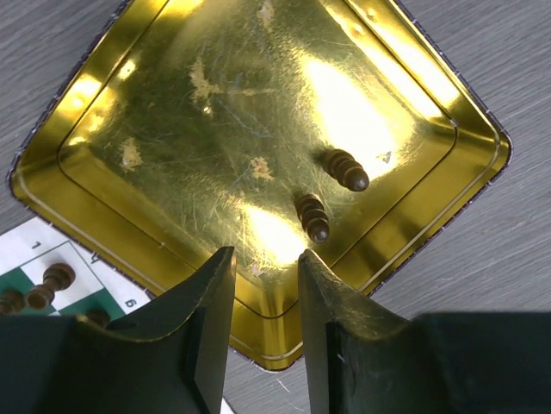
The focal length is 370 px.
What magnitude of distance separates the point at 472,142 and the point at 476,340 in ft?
0.625

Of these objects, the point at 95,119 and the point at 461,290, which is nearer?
the point at 95,119

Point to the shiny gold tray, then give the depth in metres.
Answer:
(126, 113), 0.201 metres

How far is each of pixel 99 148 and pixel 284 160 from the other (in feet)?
0.341

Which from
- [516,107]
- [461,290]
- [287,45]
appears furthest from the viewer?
[461,290]

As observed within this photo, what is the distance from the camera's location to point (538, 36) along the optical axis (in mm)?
208

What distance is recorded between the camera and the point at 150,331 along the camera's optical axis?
0.066 meters

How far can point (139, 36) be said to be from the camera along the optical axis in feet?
0.621

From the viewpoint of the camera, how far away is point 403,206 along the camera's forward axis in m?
0.210

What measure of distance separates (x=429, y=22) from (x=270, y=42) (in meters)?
0.087

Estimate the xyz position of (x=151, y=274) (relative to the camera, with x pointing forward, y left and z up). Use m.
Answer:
(0.192, 0.065, -0.035)

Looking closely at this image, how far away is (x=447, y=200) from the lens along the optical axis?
0.188m

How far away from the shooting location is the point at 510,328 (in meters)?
0.033

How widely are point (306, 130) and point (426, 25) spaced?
3.36 inches

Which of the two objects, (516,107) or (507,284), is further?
(507,284)

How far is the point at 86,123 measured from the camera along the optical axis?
7.90 inches

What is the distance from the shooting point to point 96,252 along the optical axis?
6.79 inches

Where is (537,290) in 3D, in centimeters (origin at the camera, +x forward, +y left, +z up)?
(26.2, -18.5, -5.9)
